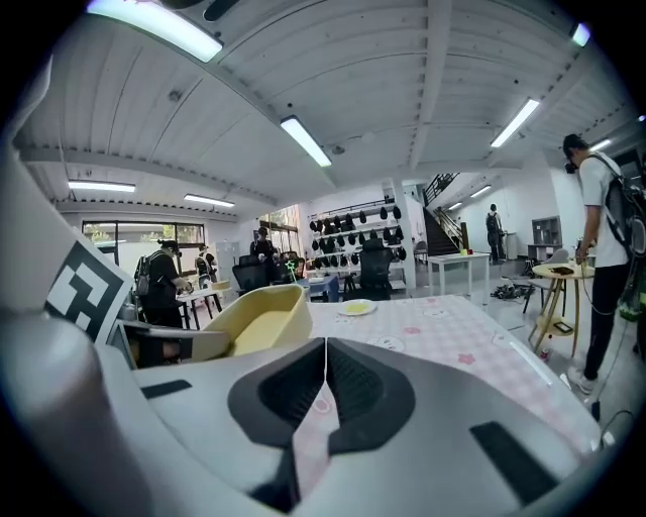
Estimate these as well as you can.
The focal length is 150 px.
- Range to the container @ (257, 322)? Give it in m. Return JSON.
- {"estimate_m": 0.20}
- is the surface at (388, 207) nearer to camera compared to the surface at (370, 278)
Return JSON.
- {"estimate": false}
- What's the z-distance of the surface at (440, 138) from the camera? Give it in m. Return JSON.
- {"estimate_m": 2.02}
